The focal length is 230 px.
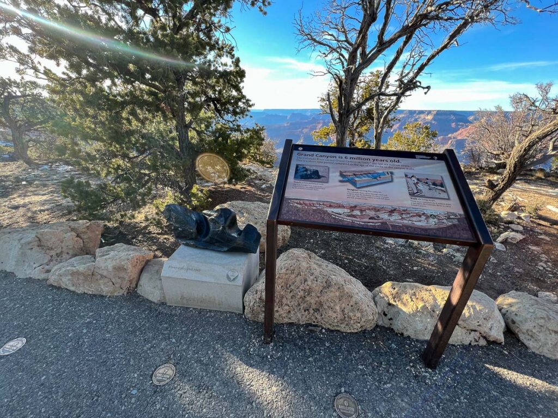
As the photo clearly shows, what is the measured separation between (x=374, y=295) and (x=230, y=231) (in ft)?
7.17

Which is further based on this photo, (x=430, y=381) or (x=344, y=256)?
(x=344, y=256)

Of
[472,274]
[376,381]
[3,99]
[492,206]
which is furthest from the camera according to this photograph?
[3,99]

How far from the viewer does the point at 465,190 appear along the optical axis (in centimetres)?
195

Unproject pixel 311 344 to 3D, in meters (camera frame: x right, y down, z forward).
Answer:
(0.38, 1.58, 2.65)

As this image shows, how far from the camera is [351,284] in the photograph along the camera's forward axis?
9.52 feet

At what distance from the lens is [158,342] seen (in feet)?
8.71

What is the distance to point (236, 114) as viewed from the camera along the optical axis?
6105mm

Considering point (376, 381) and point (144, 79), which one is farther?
point (144, 79)

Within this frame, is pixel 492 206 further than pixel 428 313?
Yes

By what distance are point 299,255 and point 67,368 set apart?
9.15 feet

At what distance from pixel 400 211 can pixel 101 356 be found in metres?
3.40

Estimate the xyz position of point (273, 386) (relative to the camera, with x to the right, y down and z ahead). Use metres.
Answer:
(-0.06, 1.74, 2.23)

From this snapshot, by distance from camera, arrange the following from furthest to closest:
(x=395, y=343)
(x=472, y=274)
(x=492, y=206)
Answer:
(x=492, y=206) → (x=395, y=343) → (x=472, y=274)

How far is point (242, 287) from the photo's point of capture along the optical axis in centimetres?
294

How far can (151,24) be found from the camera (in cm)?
423

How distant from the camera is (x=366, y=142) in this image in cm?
1265

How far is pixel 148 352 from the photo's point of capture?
8.31 feet

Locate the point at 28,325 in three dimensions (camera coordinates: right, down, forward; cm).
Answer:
(-315, 146, 287)

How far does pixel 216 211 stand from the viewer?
12.1ft

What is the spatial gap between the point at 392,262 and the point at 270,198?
425 centimetres

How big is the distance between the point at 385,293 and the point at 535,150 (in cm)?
596

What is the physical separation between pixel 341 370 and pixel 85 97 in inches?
222
